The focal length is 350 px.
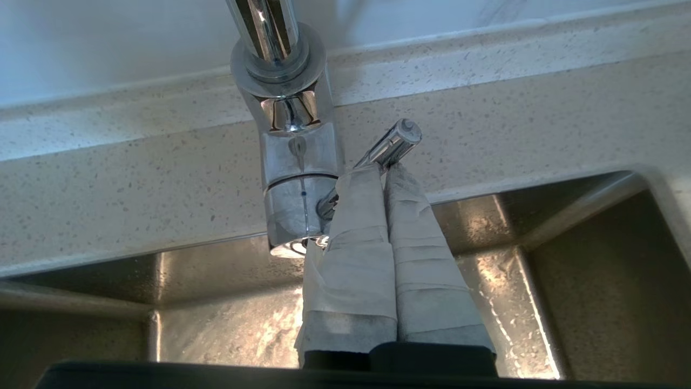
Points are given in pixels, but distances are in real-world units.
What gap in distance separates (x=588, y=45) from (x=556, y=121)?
0.213ft

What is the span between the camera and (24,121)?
25.5cm

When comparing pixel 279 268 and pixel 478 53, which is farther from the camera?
pixel 279 268

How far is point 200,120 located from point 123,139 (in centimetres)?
6.3

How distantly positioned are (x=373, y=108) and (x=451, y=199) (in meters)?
0.093

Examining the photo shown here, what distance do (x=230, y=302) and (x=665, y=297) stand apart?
17.42 inches

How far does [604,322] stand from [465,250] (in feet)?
0.526

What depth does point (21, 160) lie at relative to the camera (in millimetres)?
272

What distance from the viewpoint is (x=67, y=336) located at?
318 millimetres

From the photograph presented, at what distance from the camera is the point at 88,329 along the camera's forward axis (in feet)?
1.123

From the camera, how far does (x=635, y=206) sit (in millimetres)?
274

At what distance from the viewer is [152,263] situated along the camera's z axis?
0.916ft

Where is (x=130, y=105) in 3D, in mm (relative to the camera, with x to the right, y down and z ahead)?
(-159, -66, 256)

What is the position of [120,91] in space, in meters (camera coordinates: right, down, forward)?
(-0.165, -0.076, 0.254)

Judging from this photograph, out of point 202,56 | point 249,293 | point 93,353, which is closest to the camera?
point 202,56

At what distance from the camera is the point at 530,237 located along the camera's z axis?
1.378 ft

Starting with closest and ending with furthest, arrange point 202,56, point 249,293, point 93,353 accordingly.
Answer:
point 202,56 → point 93,353 → point 249,293

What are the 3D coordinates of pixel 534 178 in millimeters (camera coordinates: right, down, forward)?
(140, -13, 256)

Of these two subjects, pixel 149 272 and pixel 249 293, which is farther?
pixel 249 293

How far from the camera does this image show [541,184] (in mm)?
260

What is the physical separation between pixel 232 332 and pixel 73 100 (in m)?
0.311

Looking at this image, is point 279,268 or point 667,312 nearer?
point 667,312

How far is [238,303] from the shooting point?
1.480ft
